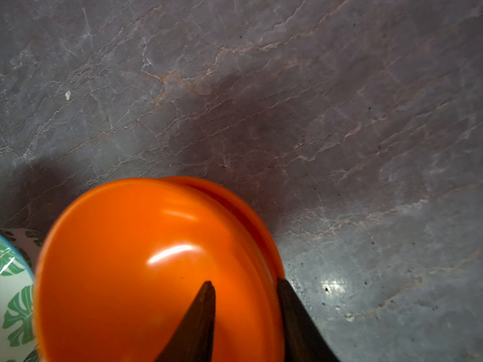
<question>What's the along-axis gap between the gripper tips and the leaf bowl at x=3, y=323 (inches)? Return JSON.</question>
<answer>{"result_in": 1.4}</answer>
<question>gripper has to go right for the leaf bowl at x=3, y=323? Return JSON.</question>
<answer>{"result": false}</answer>
